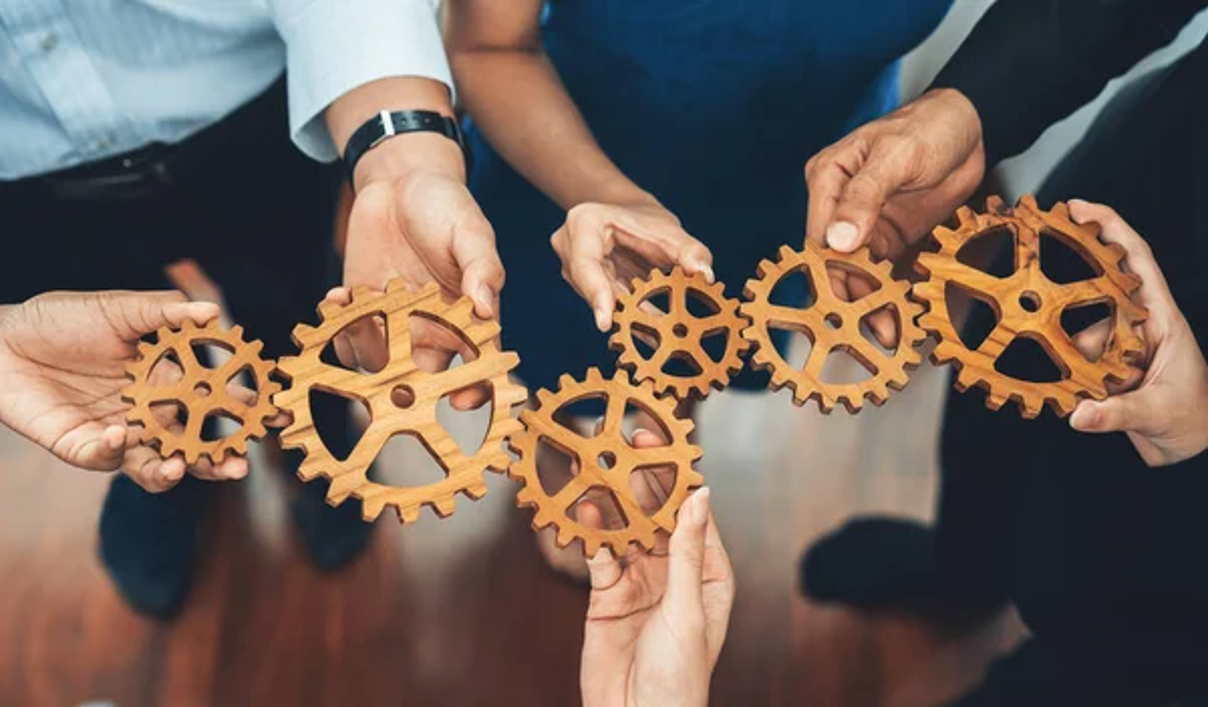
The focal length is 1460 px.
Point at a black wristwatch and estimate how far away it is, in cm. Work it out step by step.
Location: (399, 127)
Opposite edges: (349, 142), (460, 125)
Size in pixels = sqrt((460 - 349)**2 + (142 - 125)**2) = 112 px
Actual size ~ 6.7 cm
Distance = focal length * actual size / size in pixels = 1460 * 6.7 / 112 = 87.3 cm
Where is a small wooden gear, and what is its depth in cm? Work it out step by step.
Location: (391, 409)
Opposite edges: (278, 393), (522, 401)
Size in pixels = sqrt((522 - 278)**2 + (401 - 393)**2) = 244 px
Actual size ~ 12.5 cm
Distance = focal length * actual size / size in pixels = 1460 * 12.5 / 244 = 74.8 cm
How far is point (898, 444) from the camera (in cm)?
114.6
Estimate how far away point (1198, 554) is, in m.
0.877
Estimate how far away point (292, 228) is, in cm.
108.8
